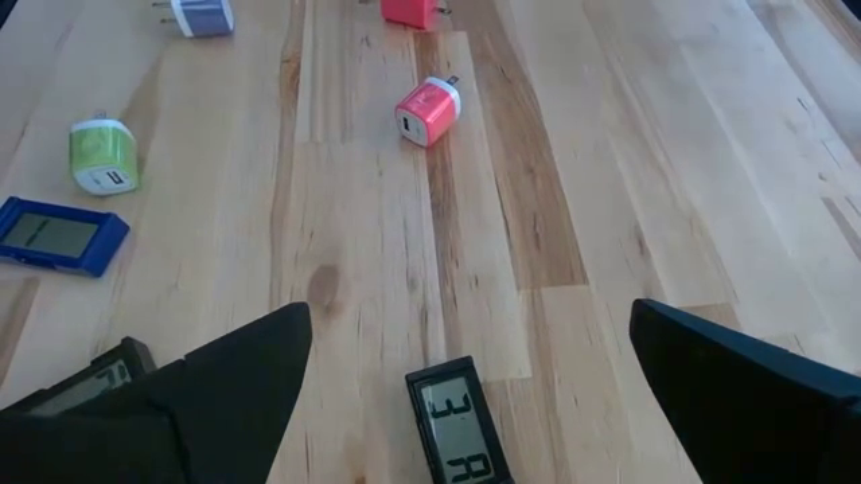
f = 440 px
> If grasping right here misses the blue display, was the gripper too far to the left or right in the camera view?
right
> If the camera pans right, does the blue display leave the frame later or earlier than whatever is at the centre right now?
earlier
